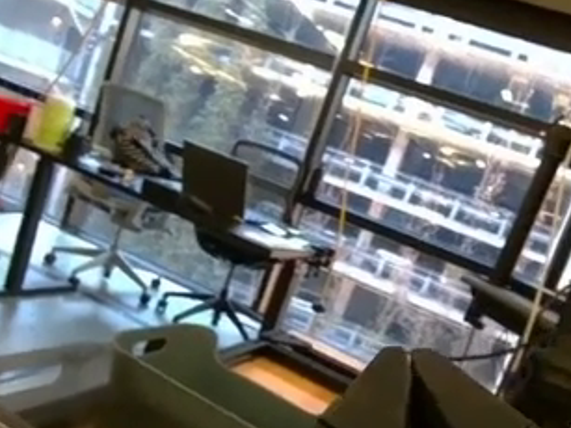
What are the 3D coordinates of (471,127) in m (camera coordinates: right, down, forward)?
(1.056, -0.488, 3.374)

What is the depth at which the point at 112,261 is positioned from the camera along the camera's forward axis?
3722mm

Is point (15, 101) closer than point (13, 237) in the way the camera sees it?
Yes

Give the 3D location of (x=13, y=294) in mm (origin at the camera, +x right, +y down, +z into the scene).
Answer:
(-1309, 400, 3038)

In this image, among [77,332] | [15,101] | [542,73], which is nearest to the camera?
[15,101]

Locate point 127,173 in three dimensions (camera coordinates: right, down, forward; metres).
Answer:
(-0.612, -0.151, 2.461)

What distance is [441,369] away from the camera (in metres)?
0.091

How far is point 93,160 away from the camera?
2.517 meters

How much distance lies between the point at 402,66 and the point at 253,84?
94.0 centimetres

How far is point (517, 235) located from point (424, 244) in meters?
2.151

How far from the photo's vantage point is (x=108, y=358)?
0.510 meters

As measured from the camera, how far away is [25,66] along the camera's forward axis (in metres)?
4.445

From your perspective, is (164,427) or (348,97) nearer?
(164,427)

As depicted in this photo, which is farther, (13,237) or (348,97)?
(348,97)

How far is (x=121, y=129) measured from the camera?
2883 millimetres

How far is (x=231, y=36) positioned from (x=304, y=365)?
340.4cm

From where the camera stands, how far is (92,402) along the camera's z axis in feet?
1.676

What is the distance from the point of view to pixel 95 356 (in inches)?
19.67

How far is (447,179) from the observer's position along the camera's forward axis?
3418 mm

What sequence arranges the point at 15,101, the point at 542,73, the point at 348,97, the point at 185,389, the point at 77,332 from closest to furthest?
the point at 185,389 < the point at 15,101 < the point at 77,332 < the point at 542,73 < the point at 348,97

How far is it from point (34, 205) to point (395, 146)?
1.942m

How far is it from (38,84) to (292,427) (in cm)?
432.8

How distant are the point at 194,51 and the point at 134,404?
375.0 centimetres
